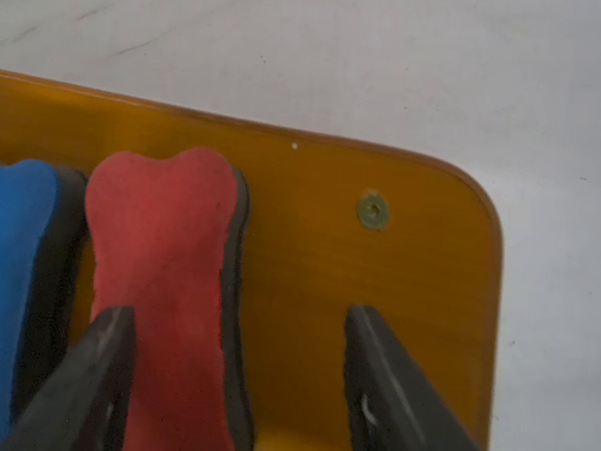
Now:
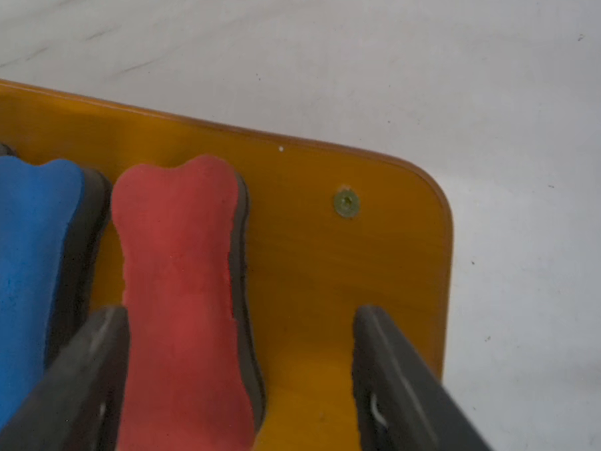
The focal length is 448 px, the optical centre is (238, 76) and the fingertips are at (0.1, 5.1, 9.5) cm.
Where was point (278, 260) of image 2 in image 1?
[286, 276]
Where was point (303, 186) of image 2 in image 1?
[321, 191]
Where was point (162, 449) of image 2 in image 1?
out of view
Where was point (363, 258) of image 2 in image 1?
[392, 278]
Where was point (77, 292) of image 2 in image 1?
[55, 315]
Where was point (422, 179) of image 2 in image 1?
[466, 185]
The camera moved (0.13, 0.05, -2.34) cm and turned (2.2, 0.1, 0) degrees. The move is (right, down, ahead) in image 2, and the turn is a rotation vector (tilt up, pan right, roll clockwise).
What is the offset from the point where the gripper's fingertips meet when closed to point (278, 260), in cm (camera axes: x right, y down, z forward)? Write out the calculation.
Match in image 1: (286, 276)
Lens distortion: small
Without the rotation = (286, 276) rotated by (-2.2, -0.1, 0) degrees = (286, 297)
Shift in y = 297 - 260 = 37 px
Pixels from centre = 297 - 76 = 221 px
Depth = (focal length × move down - pixels from centre × move ahead) / shift = (448 × 0.05 - 221 × (-2.34)) / 37 = (22.4 - (-517.14)) / 37 = 539.54 / 37 = 14.6 cm
Right of the camera ≈ 1.3 cm
Down from the camera ≈ 5.6 cm
Offset = (right, down, depth) - fingertips = (1.3, 5.6, 14.6) - (0.1, 5.1, 9.5) = (1.2, 0.5, 5.1) cm
If I closed now, would that point be between the fingertips? no
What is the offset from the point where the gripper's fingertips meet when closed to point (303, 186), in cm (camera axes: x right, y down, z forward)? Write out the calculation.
Match in image 1: (321, 191)
Lens distortion: small
Without the rotation = (321, 191) rotated by (-2.2, -0.1, 0) degrees = (321, 209)
Shift in y = 209 - 186 = 23 px
Pixels from centre = 209 - 76 = 133 px
Depth = (focal length × move down - pixels from centre × move ahead) / shift = (448 × 0.05 - 133 × (-2.34)) / 23 = (22.4 - (-311.22)) / 23 = 333.62 / 23 = 14.5 cm
Right of the camera ≈ 2.1 cm
Down from the camera ≈ 3.3 cm
Offset = (right, down, depth) - fingertips = (2.1, 3.3, 14.5) - (0.1, 5.1, 9.5) = (2.0, -1.8, 5.0) cm
If I closed now, would that point be between the fingertips? no
